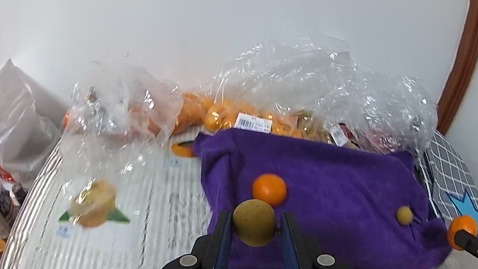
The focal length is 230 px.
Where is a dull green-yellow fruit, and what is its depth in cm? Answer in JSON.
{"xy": [254, 222], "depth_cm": 11.3}
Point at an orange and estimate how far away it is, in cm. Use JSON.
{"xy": [268, 187], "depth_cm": 25.3}
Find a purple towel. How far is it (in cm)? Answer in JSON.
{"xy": [346, 196], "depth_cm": 31.0}
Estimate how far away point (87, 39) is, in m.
0.303
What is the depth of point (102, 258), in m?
0.164
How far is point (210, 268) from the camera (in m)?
0.075
